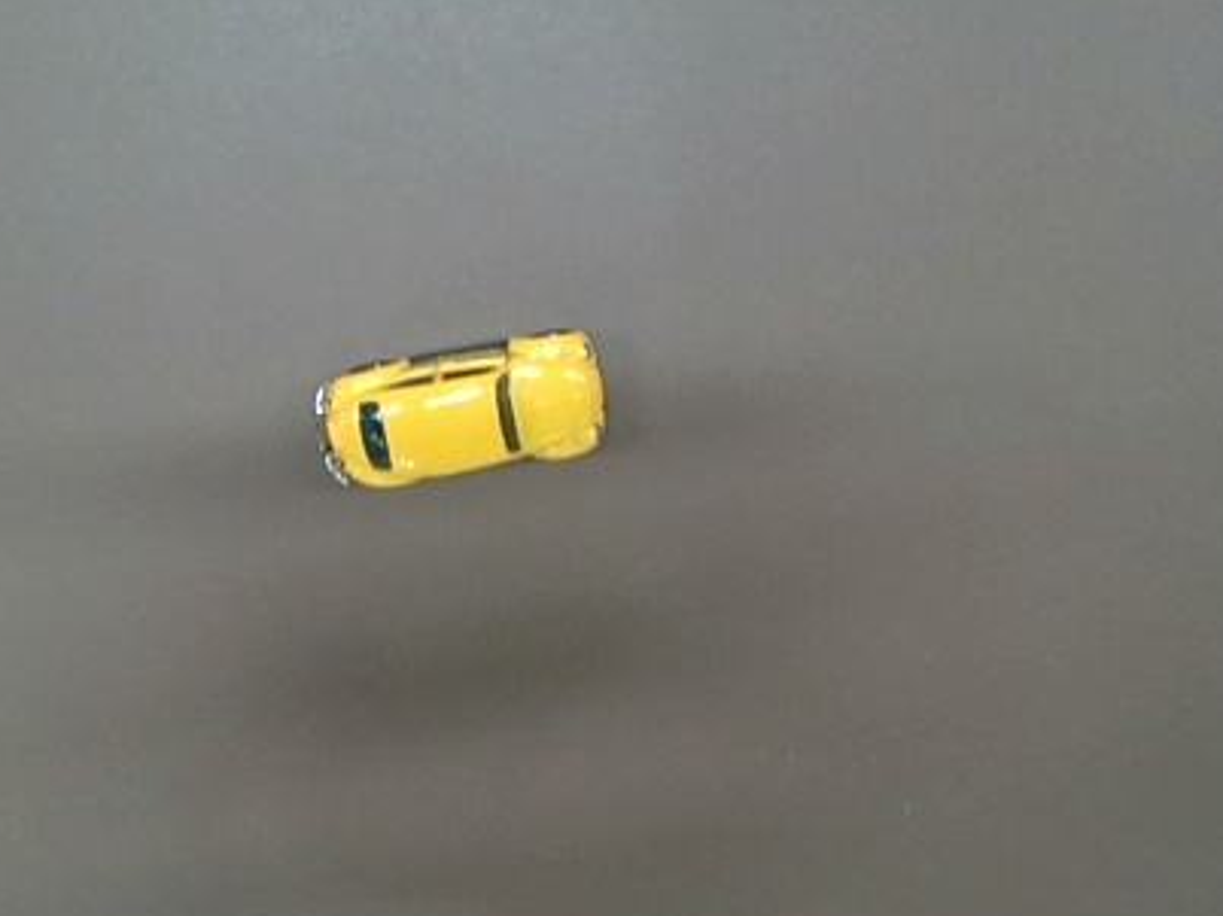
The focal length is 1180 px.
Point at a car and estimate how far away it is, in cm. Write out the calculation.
Location: (460, 412)
Edges: (319, 434), (604, 388)
Size in pixels = sqrt((604 - 319)^2 + (434 - 388)^2) = 289 px
Real size ≈ 10.9 cm
Depth = focal length * real size / size in pixels = 1180 * 10.9 / 289 = 44.5 cm
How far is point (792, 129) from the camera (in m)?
0.43
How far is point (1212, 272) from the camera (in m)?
0.45
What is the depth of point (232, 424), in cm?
45.9
